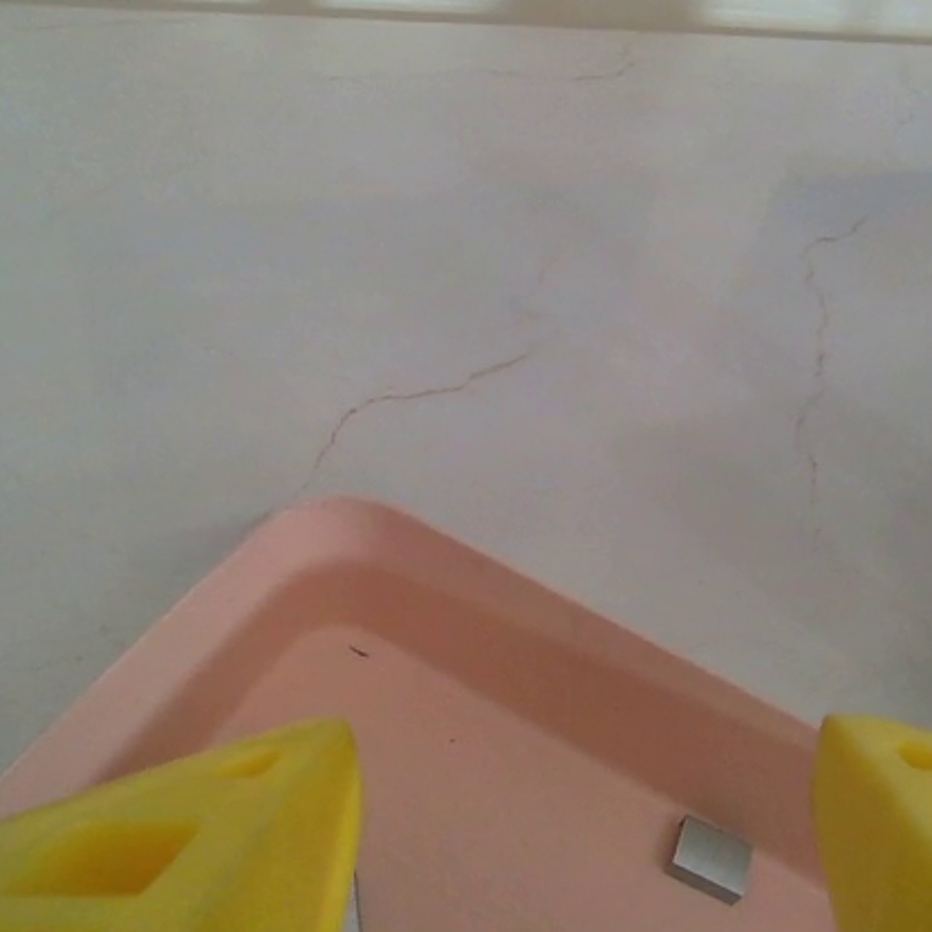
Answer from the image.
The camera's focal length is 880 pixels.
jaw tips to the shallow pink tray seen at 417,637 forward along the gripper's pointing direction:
4.0 in
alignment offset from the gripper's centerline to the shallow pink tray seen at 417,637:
Left 1.6 in / down 2.6 in
